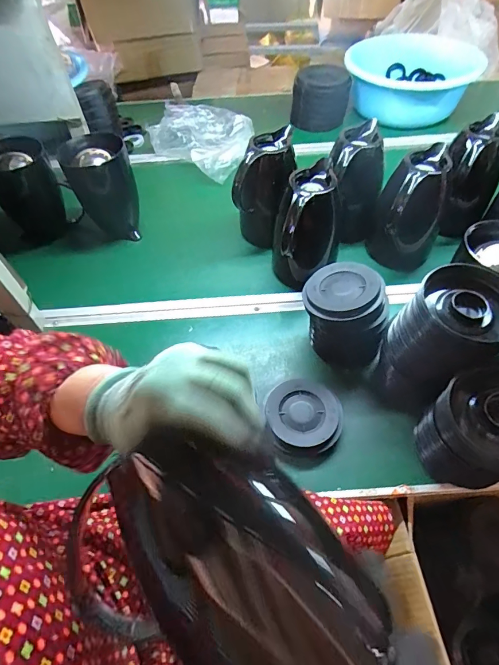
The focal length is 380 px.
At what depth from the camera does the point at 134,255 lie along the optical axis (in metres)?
0.879

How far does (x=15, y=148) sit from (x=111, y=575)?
2.530 feet

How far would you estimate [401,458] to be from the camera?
0.582 m

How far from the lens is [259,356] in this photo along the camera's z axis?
66.5cm

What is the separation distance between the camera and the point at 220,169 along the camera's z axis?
960 millimetres

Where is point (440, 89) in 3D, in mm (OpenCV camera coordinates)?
(526, -672, 1051)

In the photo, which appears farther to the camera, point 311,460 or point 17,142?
point 17,142

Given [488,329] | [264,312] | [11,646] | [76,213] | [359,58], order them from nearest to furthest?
1. [11,646]
2. [488,329]
3. [264,312]
4. [76,213]
5. [359,58]

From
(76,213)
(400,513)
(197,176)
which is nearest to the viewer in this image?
(400,513)

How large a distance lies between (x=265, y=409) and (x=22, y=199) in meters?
0.649

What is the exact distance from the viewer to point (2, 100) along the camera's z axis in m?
0.905

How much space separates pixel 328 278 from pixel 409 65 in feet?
3.972

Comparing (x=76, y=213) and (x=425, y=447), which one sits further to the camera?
(x=76, y=213)

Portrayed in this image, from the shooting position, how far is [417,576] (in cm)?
49.4

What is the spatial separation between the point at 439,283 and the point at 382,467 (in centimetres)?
28.3

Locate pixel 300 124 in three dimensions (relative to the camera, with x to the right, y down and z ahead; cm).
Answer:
(15.6, -63.9, 116.7)

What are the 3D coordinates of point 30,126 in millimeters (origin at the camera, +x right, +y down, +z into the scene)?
(-560, -525, 972)

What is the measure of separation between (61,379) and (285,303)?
0.482 metres

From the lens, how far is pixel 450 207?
0.758m

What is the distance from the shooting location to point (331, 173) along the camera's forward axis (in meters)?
0.639

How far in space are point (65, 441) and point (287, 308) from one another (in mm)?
488

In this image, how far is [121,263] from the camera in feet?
2.911

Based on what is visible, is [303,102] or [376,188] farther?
[303,102]
